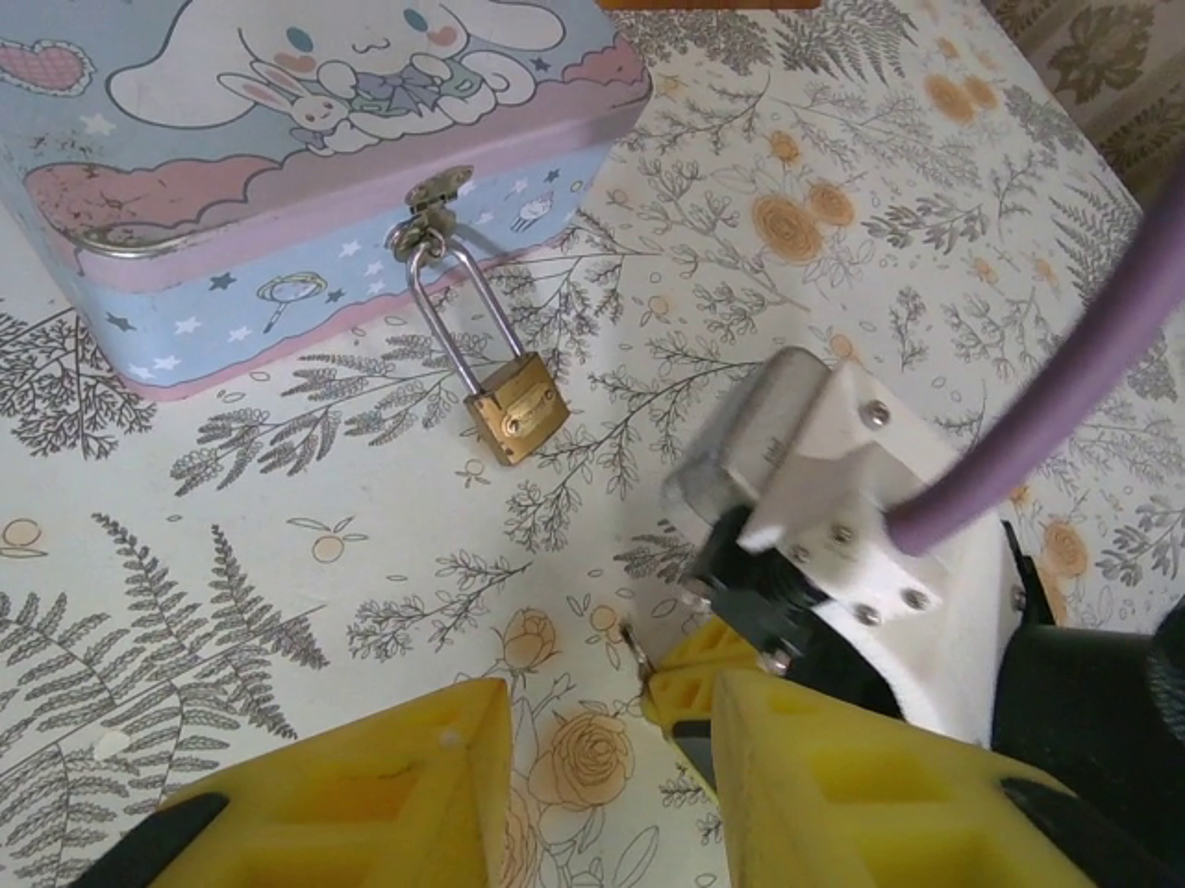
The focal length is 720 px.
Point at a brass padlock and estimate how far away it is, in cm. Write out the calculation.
Location: (515, 406)
Opposite edges: (428, 230), (537, 449)
Apparent size = √((537 − 428)² + (449 − 230)²) = 245 px
True size ≈ 7.5 cm
Distance = focal length × true size / apparent size = 720 × 7.5 / 245 = 22.0 cm
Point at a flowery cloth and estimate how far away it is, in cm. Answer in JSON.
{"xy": [249, 565], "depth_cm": 19.9}
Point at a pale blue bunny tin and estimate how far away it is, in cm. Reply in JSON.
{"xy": [215, 158], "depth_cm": 15.9}
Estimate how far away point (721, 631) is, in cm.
21.3
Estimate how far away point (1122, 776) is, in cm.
12.6
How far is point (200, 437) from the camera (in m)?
0.206
